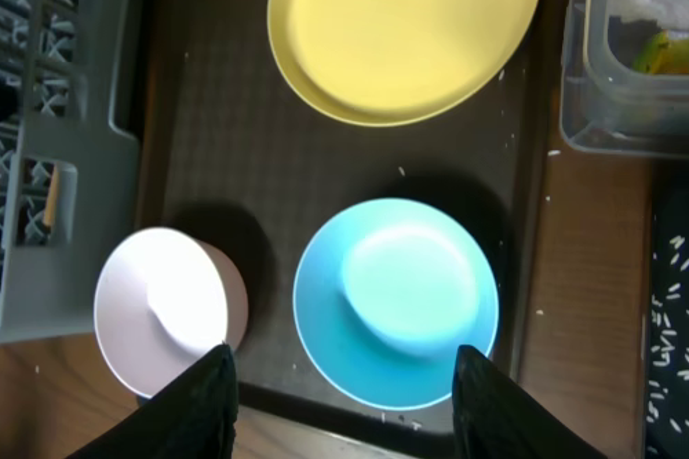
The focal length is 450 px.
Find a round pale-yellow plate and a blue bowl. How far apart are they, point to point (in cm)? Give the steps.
Round pale-yellow plate: at (393, 42), depth: about 31.1 cm
Blue bowl: at (396, 299), depth: about 30.1 cm
Offset in the image plane: about 17.7 cm
Depth offset = 31.1 - 30.1 = 1.0 cm
Straight-line distance = sqrt(offset in the image plane^2 + depth offset^2) = sqrt(17.7^2 + 1.0^2) = 17.7 cm
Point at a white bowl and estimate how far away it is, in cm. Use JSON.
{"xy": [170, 292], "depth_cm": 36.0}
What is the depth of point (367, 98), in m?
0.32
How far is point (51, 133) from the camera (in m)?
0.32
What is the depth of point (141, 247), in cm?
33.0
